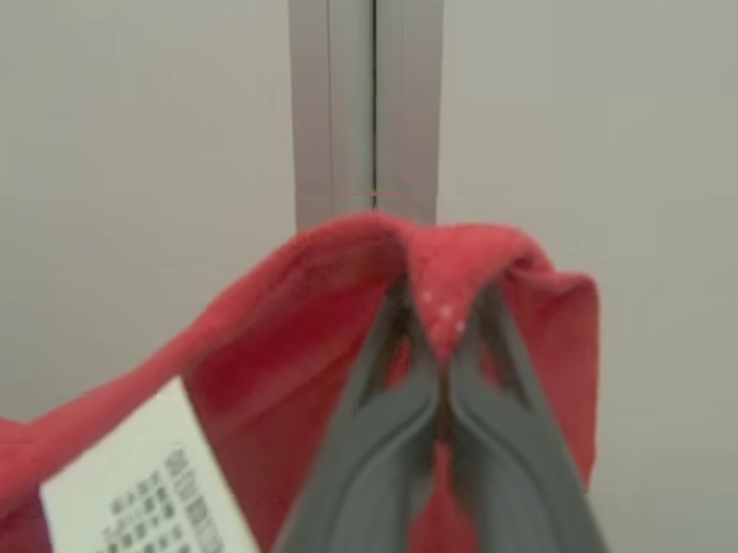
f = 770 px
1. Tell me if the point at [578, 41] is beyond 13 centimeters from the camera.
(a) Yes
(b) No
a
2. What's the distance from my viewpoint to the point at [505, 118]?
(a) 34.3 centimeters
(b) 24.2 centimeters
a
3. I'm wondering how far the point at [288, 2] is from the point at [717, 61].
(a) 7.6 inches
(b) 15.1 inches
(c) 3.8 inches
a
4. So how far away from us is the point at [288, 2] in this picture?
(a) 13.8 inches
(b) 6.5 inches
a
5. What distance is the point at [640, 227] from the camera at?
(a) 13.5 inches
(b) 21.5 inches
a
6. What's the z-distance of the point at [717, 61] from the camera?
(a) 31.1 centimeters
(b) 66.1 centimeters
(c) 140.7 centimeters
a
